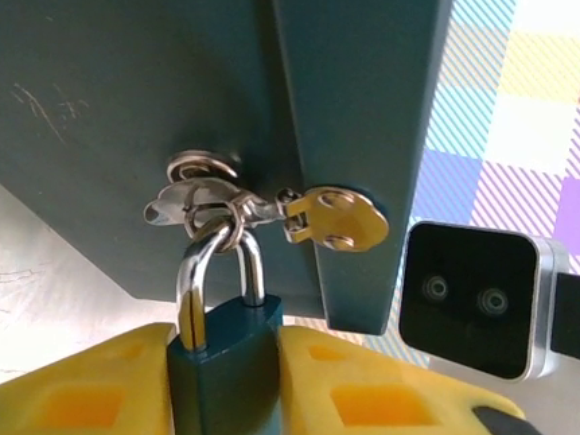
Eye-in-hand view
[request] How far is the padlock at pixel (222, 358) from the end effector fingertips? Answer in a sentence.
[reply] That's about 0.015 meters.
